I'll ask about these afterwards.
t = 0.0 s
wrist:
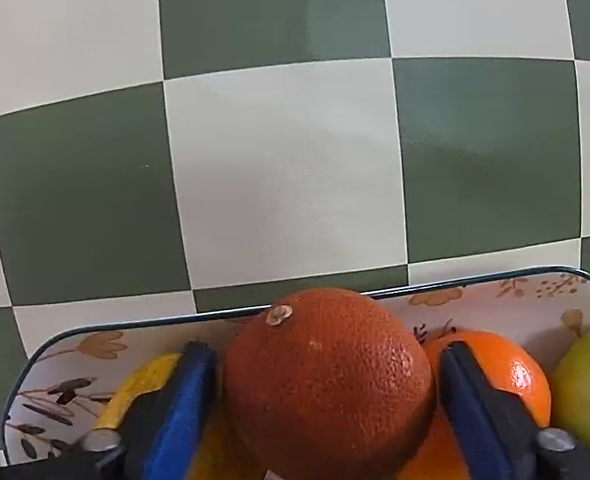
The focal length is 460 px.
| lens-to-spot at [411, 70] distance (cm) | 15.0 |
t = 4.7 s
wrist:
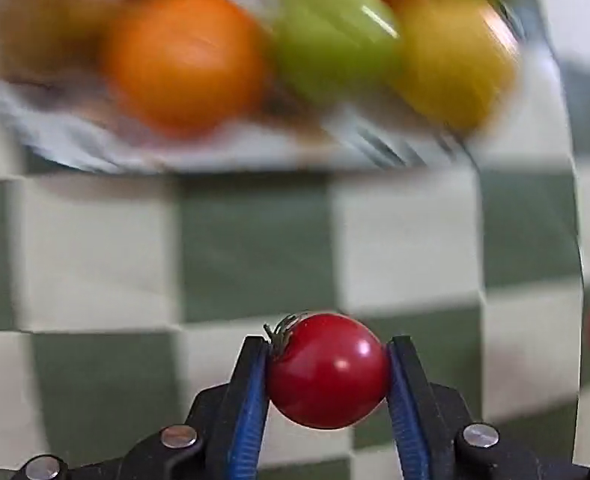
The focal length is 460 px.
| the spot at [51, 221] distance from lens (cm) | 20.5 |
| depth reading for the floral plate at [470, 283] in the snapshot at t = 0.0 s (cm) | 14.1 |
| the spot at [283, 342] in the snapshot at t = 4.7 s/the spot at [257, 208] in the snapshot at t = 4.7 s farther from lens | spot at [257, 208] in the snapshot at t = 4.7 s |
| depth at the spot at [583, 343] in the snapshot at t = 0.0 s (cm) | 14.1 |
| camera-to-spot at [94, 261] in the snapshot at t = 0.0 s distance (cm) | 16.0 |
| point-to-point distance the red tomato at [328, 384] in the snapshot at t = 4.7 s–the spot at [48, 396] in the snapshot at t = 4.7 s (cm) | 17.1 |
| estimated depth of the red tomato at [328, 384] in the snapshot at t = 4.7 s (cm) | 10.7 |
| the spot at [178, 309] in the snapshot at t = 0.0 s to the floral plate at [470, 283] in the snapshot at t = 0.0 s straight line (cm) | 10.4 |
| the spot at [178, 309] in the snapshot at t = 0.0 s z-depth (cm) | 16.5 |
